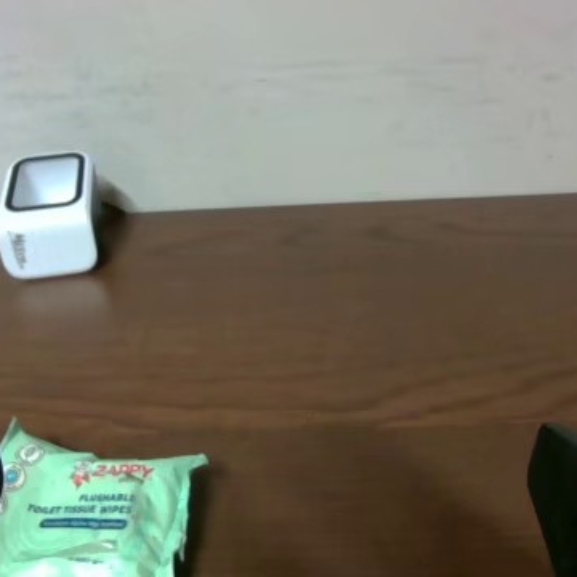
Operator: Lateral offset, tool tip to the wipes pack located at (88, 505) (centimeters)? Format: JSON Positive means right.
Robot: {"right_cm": -8.2}
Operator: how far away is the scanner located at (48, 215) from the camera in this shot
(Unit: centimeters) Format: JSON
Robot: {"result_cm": 46.7}
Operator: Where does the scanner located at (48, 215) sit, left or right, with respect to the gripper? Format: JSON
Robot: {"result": "left"}
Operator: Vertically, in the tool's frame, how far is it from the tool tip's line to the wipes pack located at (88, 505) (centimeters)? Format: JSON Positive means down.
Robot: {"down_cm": 12.6}
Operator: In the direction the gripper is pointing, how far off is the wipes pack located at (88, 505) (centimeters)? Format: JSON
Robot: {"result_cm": 10.8}
